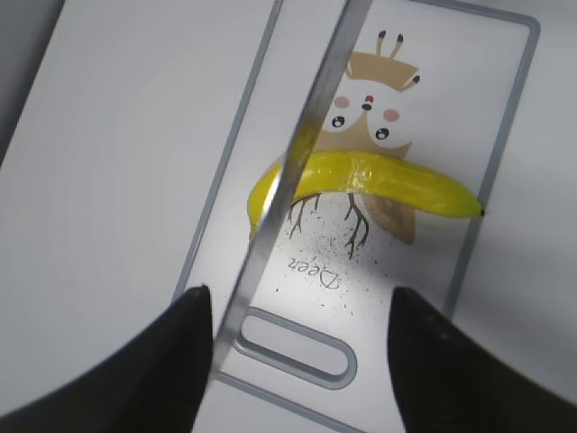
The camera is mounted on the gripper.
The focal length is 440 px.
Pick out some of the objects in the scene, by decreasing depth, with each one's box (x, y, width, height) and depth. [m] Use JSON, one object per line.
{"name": "white cutting board", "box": [188, 0, 340, 432], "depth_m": 0.365}
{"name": "yellow banana", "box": [248, 151, 235, 87], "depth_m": 0.332}

